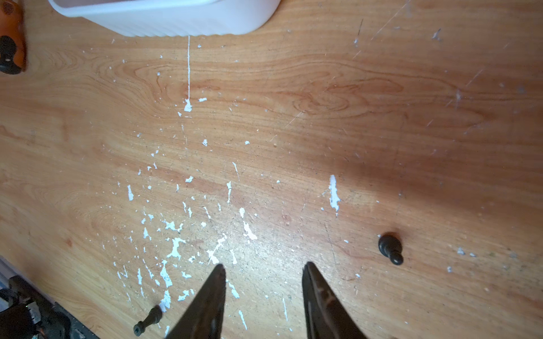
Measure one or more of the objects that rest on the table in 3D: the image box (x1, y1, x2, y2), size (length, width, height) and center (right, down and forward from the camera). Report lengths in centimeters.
1. black chess pawn: [378, 234, 403, 265], [1.5, 1.1, 2.3], [8.8, 5.4, 14.4] cm

